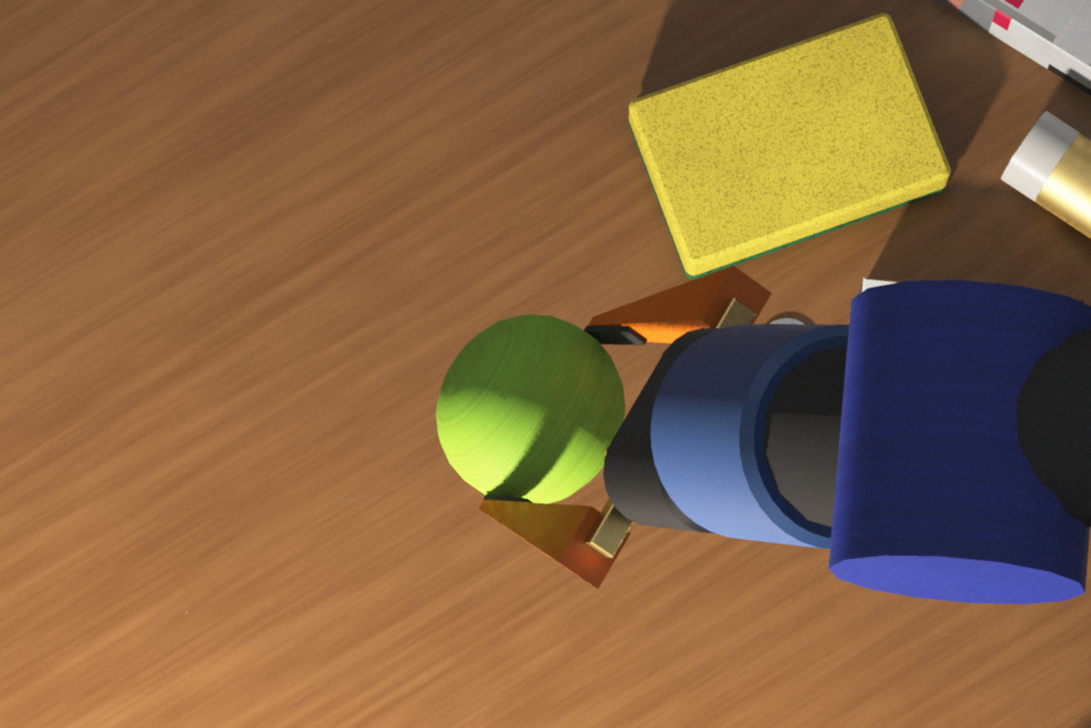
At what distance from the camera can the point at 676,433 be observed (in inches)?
47.19

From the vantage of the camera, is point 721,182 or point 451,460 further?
point 721,182

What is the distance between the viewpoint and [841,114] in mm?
1710

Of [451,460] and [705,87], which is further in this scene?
[705,87]

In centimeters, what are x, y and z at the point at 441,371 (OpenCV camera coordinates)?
(-4.2, 0.3, 171.5)

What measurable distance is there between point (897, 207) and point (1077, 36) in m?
0.100

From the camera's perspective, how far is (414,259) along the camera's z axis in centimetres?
172.5

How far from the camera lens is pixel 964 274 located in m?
1.722

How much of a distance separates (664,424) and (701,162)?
0.510 m

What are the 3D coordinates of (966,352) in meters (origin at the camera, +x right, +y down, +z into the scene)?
(0.106, -0.003, 1.077)

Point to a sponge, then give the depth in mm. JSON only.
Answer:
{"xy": [788, 146], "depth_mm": 1707}

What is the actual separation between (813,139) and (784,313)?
0.071 meters

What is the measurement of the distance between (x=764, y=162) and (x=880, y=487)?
637 mm

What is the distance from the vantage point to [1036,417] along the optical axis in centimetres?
107.2

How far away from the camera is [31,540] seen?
1702 millimetres

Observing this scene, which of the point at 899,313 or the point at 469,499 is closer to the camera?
the point at 899,313

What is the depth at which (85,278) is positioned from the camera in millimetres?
1725

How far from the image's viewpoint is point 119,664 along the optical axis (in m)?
1.691
